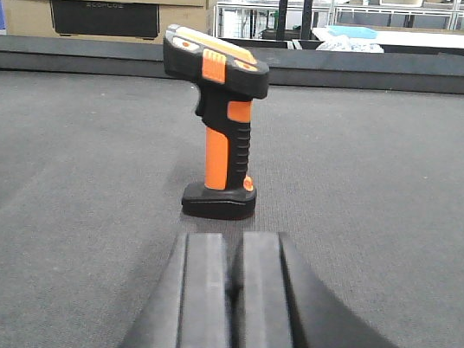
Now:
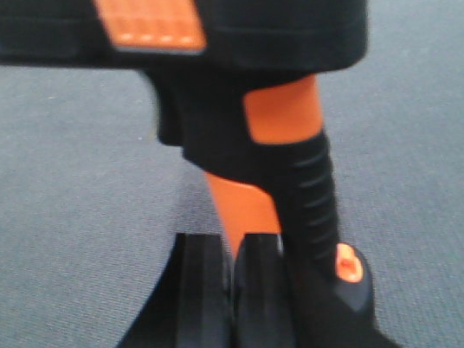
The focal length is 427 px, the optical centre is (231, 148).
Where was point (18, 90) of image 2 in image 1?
[88, 103]
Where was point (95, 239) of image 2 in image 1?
[143, 173]
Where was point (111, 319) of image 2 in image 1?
[151, 198]
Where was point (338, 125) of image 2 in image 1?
[279, 155]
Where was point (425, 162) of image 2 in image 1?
[314, 174]
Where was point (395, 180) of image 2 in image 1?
[297, 178]
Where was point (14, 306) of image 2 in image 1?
[102, 187]
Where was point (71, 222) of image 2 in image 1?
[129, 165]
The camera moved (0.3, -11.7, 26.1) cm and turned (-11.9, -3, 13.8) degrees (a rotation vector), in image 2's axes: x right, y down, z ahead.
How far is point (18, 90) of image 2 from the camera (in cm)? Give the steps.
Same point in image 1: (88, 103)
Lens distortion: small
With the camera's turn undone = (88, 103) rotated by (11.9, 3, -13.8) degrees = (90, 47)
Parallax in x = 90 − 18 = 72 px
Pixels from centre = 90 − 231 = -141 px
Depth = (focal length × move right − pixels from centre × move ahead) ÷ parallax = (427 × 0.3 − (-141) × 26.1) ÷ 72 = (128.1 − (-3680.1)) ÷ 72 = 3808.2 ÷ 72 = 52.9 cm
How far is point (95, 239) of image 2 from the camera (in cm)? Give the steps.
Same point in image 1: (143, 173)
Lens distortion: small
With the camera's turn undone = (143, 173) rotated by (11.9, 3, -13.8) degrees = (163, 102)
Parallax in y = 102 − 239 = -137 px
Pixels from centre = 102 − 148 = -46 px
Depth = (focal length × move down − pixels from centre × move ahead) ÷ parallax = (427 × (-11.7) − (-46) × 26.1) ÷ (-137) = (-4995.9 − (-1200.6)) ÷ (-137) = -3795.3 ÷ (-137) = 27.7 cm
